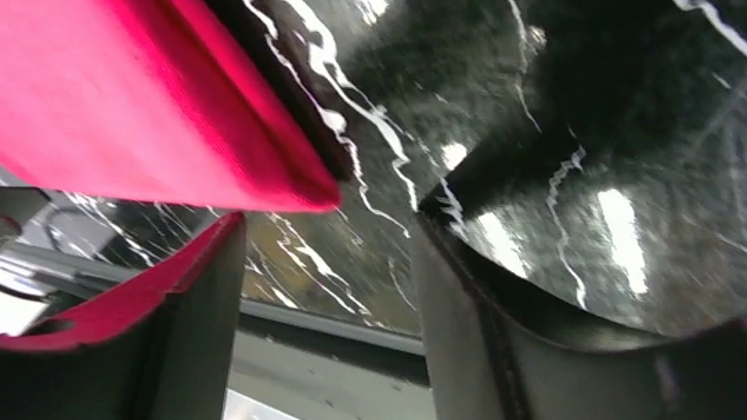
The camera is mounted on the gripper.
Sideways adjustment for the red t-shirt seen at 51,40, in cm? 7.9 cm to the left
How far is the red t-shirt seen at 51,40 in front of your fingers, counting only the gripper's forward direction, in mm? 45 mm
